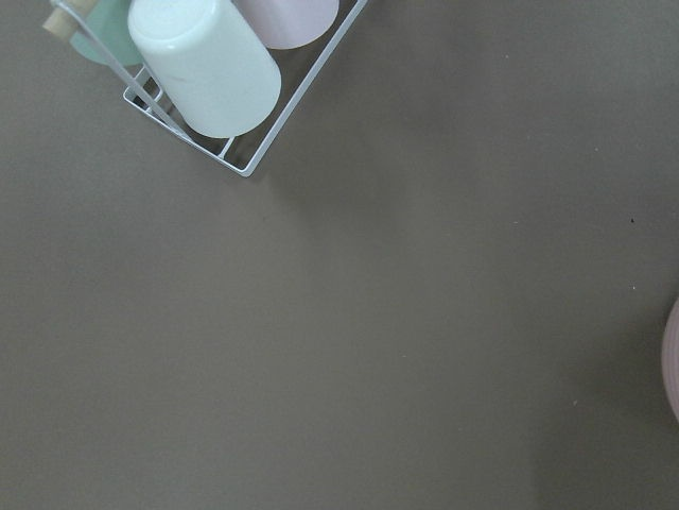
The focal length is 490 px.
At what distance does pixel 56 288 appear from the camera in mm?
419

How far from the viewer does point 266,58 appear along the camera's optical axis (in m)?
0.322

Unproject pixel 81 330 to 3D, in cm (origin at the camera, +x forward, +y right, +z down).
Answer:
(41.2, -21.6, 6.1)

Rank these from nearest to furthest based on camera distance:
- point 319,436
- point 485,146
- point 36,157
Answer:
point 319,436 < point 485,146 < point 36,157

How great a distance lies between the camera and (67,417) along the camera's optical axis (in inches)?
15.82

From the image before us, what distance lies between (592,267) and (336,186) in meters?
0.215

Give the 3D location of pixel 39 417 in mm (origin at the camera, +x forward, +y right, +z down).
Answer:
(403, -246, 130)

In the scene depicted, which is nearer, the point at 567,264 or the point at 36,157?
the point at 567,264

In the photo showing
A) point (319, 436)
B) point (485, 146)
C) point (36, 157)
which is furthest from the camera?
point (36, 157)

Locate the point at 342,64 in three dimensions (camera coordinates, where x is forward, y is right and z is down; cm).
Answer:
(43.3, 0.2, -17.0)

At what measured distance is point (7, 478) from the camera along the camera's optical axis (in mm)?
397

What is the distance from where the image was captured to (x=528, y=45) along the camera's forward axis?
423 mm

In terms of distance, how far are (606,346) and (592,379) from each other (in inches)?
1.09

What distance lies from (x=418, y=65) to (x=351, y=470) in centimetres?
33.9

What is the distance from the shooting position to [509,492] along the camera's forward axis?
14.58 inches

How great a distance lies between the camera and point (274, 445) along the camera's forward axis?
387 millimetres

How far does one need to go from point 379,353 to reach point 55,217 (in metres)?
0.302

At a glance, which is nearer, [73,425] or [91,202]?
[73,425]

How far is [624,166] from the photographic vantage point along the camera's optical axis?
0.402 meters

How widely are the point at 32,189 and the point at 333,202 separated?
26.8cm

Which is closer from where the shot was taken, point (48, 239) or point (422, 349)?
point (422, 349)

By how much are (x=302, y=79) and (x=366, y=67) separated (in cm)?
5.6

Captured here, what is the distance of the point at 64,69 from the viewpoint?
1.479 ft
